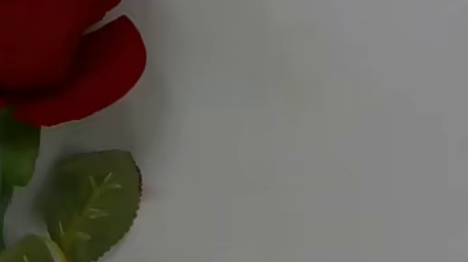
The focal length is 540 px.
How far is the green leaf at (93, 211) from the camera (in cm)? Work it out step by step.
Real size ≈ 3.6 cm
Edges: (93, 153), (93, 261)
Size in pixels = 261 - 153 = 108 px
Depth = focal length * real size / size in pixels = 540 * 3.6 / 108 = 18.0 cm
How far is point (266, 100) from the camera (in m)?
0.18
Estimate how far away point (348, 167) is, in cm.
17.5
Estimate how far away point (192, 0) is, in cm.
18.7
